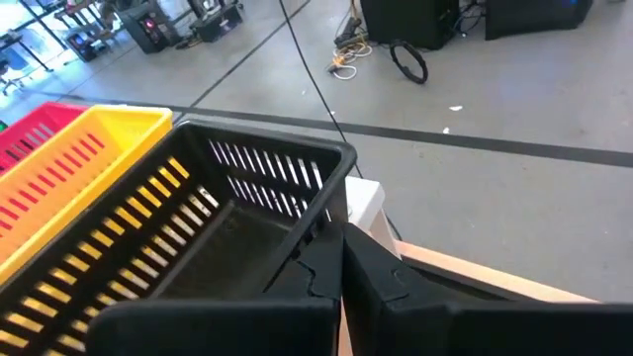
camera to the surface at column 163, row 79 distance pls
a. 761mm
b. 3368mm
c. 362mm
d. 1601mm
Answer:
b.
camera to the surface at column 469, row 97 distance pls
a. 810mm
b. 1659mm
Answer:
b.
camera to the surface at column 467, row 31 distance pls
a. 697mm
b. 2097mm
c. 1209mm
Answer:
b.
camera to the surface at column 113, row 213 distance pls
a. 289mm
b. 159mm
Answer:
b.
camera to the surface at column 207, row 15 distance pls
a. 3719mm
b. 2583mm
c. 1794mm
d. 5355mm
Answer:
a.
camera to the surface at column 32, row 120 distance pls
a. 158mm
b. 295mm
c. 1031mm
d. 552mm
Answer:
b.
